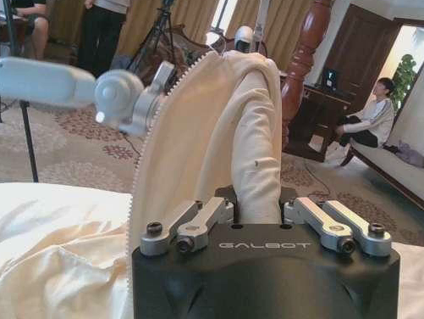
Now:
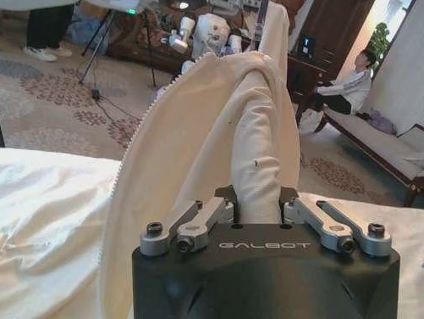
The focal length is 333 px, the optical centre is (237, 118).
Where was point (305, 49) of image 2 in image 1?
[328, 82]
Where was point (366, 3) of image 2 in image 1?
[390, 36]
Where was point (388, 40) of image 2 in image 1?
[415, 71]
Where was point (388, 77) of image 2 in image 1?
[415, 109]
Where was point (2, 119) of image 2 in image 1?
[36, 153]
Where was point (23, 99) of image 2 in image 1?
[56, 134]
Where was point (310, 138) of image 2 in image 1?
[336, 172]
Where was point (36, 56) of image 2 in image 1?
hidden
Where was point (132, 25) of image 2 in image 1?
[160, 62]
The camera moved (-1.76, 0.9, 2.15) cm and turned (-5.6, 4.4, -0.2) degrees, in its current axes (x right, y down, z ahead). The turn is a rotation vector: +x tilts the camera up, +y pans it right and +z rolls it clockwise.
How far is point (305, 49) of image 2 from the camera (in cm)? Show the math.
In image 1: (328, 82)
Lens distortion: small
Corrected for the turn = (328, 82) rotated by (5.6, -4.4, 0.2) degrees = (302, 50)
Disparity in x = 302 - 305 = -3 px, too small to triangulate
Depth ≈ 377.7 cm
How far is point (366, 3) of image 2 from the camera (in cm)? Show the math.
In image 1: (390, 36)
Lens distortion: small
Corrected for the turn = (390, 36) rotated by (5.6, -4.4, 0.2) degrees = (364, 4)
Disparity in x = 364 - 366 = -2 px, too small to triangulate
Depth ≈ 490.9 cm
